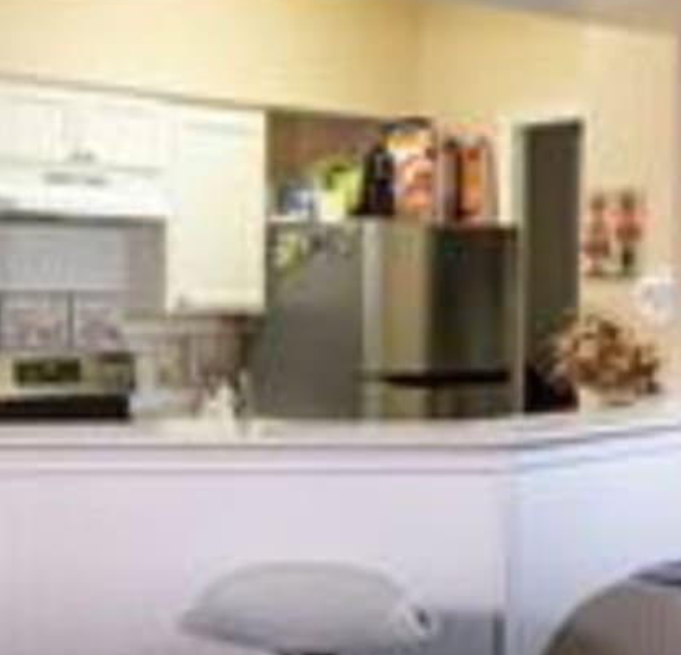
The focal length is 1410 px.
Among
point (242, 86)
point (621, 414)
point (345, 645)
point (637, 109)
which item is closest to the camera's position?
point (345, 645)

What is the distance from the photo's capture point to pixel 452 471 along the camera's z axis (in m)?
2.87

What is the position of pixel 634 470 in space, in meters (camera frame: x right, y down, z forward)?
(0.66, 0.32, 3.20)

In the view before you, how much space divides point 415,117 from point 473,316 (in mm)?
1006

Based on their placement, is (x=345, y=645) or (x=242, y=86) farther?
(x=242, y=86)

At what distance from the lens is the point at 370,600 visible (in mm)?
2405

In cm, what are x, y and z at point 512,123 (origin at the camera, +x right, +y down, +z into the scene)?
(68, -81, 560)

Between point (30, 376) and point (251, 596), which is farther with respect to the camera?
point (30, 376)

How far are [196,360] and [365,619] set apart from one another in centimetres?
315

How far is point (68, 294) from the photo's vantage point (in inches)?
199

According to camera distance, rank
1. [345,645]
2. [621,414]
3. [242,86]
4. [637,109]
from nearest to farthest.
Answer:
[345,645], [621,414], [637,109], [242,86]

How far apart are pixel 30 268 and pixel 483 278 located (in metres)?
1.71

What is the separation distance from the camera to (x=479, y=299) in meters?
5.41

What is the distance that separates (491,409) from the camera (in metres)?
5.38

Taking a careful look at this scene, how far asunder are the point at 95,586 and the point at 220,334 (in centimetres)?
274

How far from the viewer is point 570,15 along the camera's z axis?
12.0 ft

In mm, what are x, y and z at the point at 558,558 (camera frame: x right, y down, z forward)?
(462, 490, 3022)

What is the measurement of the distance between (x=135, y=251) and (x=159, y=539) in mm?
2523

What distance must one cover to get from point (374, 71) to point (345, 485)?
3.18m

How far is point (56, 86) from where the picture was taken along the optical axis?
466 centimetres

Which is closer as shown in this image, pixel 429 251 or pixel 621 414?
pixel 621 414

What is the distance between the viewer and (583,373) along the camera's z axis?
3834mm

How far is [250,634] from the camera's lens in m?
2.28
